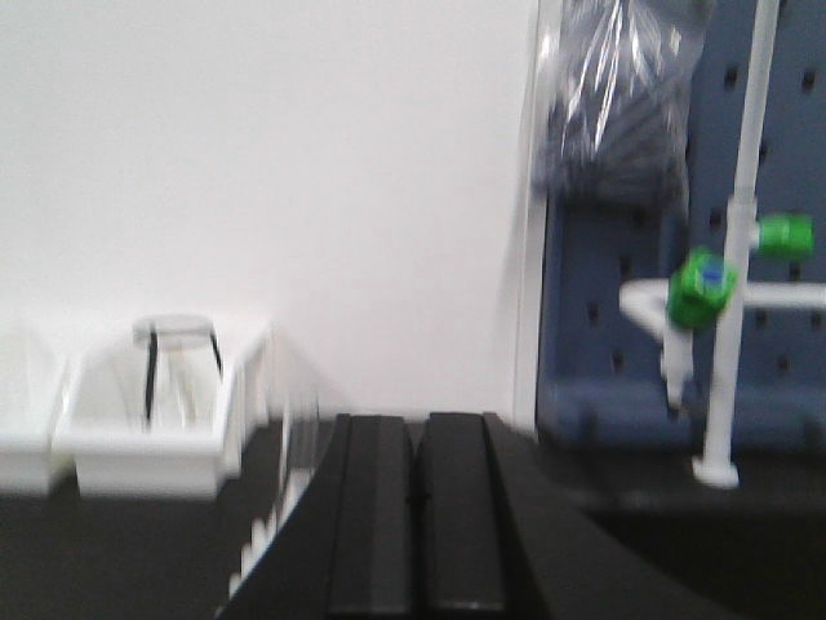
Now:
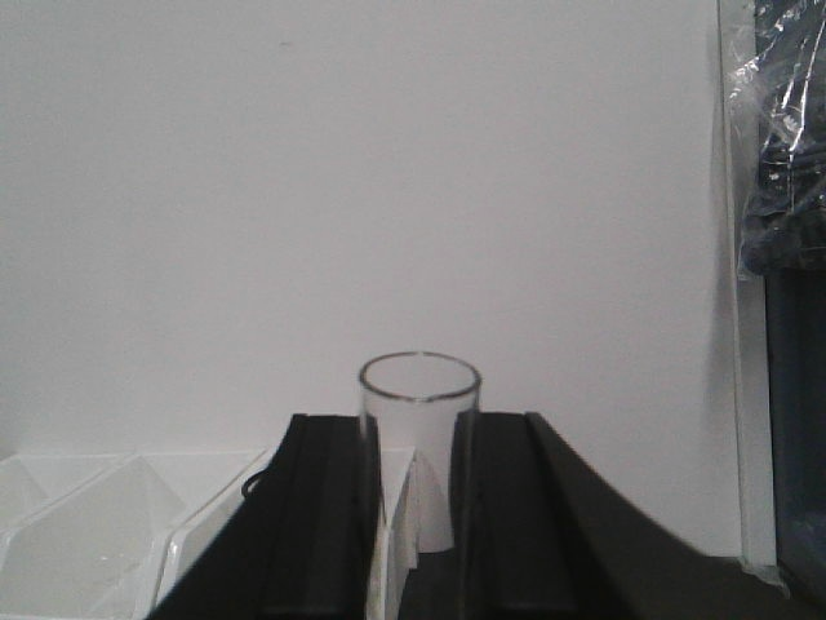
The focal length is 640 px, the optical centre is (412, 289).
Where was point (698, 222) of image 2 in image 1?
[508, 160]
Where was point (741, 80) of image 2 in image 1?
[546, 56]
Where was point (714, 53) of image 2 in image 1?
[532, 32]
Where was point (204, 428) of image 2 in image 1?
[84, 293]
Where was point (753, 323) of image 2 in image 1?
[536, 239]
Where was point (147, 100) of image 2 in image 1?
out of view
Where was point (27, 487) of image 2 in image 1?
out of view
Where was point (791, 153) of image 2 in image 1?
[569, 112]
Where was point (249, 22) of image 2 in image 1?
out of view
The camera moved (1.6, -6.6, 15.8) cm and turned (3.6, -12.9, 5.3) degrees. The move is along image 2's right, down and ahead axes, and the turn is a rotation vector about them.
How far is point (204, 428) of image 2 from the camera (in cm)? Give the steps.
Same point in image 1: (84, 293)
Lens distortion: small
Corrected for the turn = (84, 293) rotated by (-3.6, 12.9, -5.3) degrees = (252, 353)
Parallax in y = 353 − 428 = -75 px
Pixels from centre = 353 − 289 = 64 px
Depth = (focal length × move down − pixels from centre × move ahead) ÷ parallax = (640 × (-6.6) − 64 × 15.8) ÷ (-75) = (-4224 − 1011.2) ÷ (-75) = -5235.2 ÷ (-75) = 69.8 cm
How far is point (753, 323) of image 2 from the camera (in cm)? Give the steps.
Same point in image 1: (536, 239)
Lens distortion: small
Corrected for the turn = (536, 239) rotated by (-3.6, 12.9, -5.3) degrees = (690, 258)
Parallax in y = 258 − 323 = -65 px
Pixels from centre = 258 − 289 = -31 px
Depth = (focal length × move down − pixels from centre × move ahead) ÷ parallax = (640 × (-6.6) − (-31) × 15.8) ÷ (-65) = (-4224 − (-489.8)) ÷ (-65) = -3734.2 ÷ (-65) = 57.4 cm
